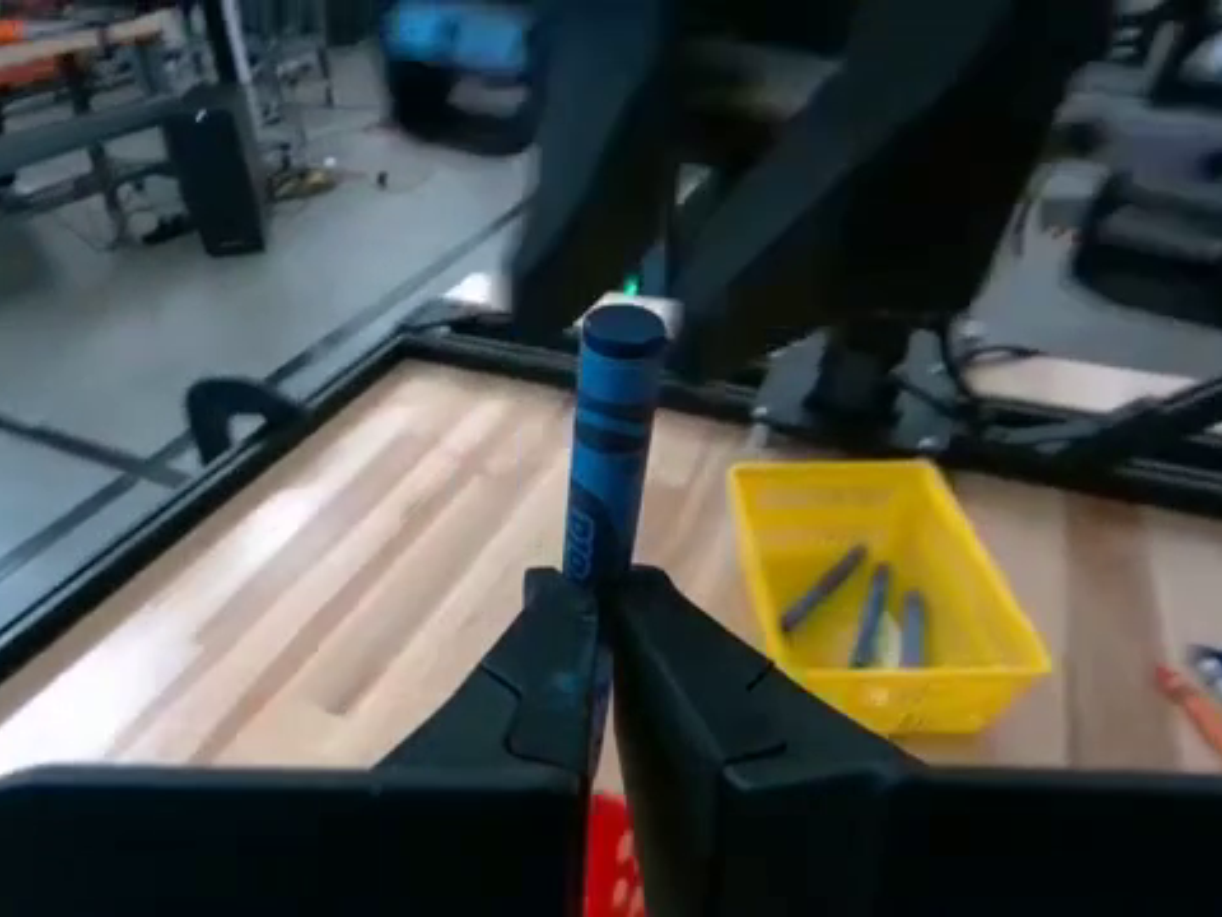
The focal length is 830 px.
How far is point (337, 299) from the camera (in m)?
3.106
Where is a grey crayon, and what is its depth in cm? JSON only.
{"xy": [831, 582], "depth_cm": 45.0}
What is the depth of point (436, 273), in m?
3.240
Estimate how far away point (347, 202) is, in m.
4.082
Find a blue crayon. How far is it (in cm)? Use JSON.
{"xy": [619, 342], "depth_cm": 8.7}
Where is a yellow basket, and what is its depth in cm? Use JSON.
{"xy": [818, 508], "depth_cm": 47.1}
